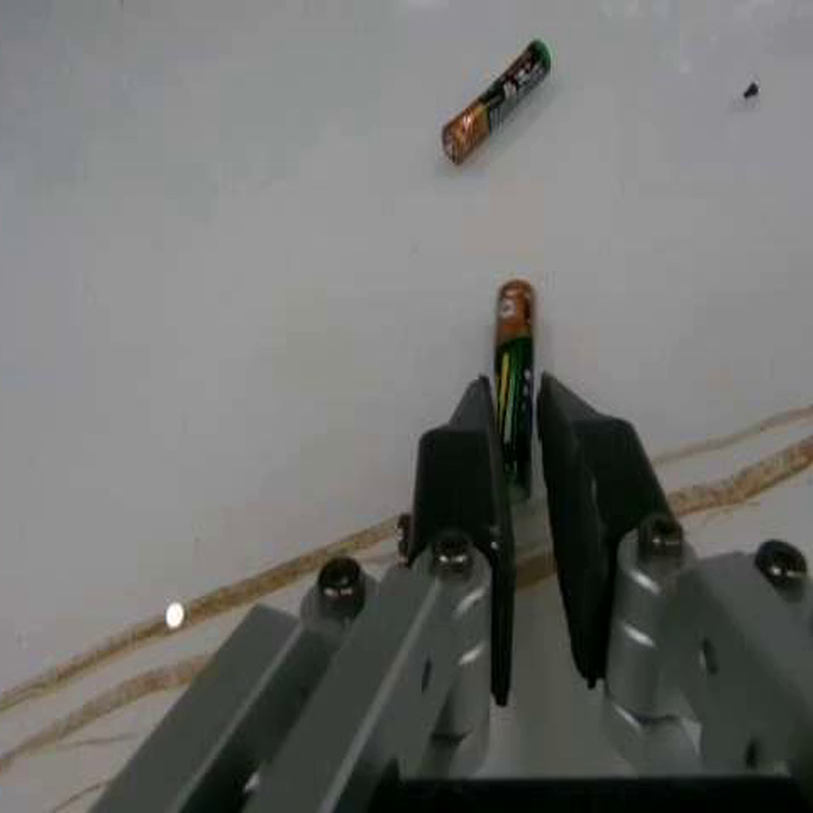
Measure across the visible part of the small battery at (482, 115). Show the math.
Physical span ≈ 4.2 cm
Edge pixels: (445, 151), (548, 53)
Span in the image = √((548 − 445)² + (151 − 53)²) = 142 px
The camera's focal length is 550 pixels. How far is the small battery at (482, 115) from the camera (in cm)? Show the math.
Distance from the camera = focal length × physical span ÷ span in the image = 550 × 4.2 ÷ 142 = 16.3 cm
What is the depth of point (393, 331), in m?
0.146
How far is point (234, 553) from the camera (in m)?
0.127
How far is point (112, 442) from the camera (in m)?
0.146
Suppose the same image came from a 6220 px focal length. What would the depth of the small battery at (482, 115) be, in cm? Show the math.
Distance from the camera = focal length × physical span ÷ span in the image = 6220 × 4.2 ÷ 142 = 184.0 cm
